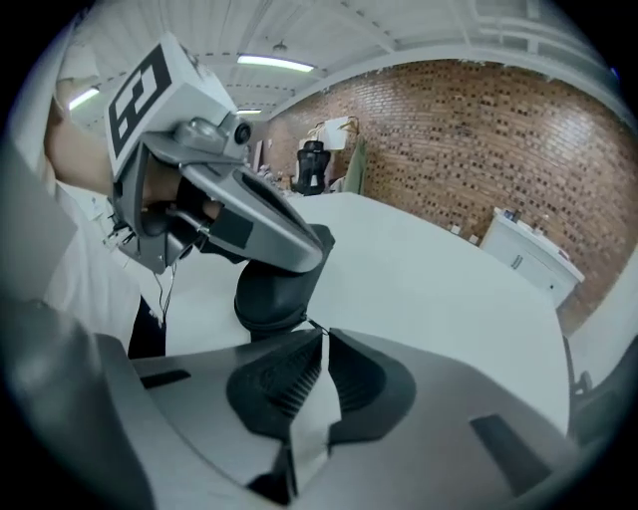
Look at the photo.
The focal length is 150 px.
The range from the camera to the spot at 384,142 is 1.7 metres.
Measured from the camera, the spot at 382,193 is 2.1 metres away.
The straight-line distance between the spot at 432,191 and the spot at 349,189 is 1.1 metres.
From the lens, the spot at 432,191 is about 1.5 metres away.
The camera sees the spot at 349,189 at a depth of 2.0 metres.
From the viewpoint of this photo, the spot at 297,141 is 3.4 metres away.
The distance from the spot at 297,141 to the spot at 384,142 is 2.6 metres.
